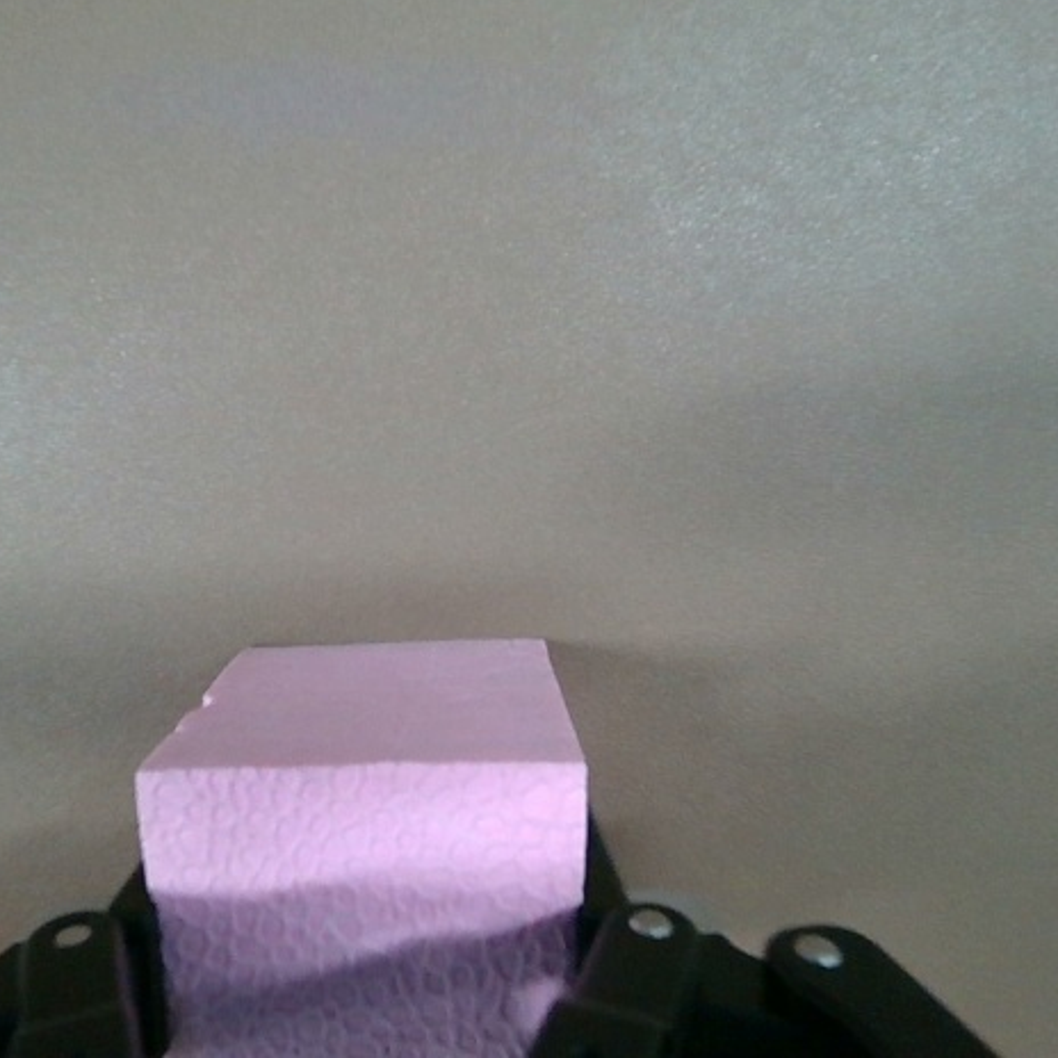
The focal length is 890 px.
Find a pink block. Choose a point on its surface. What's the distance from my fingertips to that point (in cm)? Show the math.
Where the fingertips would meet: at (385, 835), depth ≈ 16.4 cm
Pink block: at (363, 812), depth ≈ 11.1 cm
Ahead = object depth - fingertip depth = 11.1 - 16.4 = -5.3 cm
Right of the fingertips ≈ 0.1 cm
Down from the fingertips ≈ -2.2 cm
Distance = √(ahead² + right² + down²) = √((-5.3)² + 0.1² + (-2.2)²) = 5.7 cm
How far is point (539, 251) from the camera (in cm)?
16.6
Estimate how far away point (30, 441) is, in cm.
17.6
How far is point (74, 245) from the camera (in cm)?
17.1
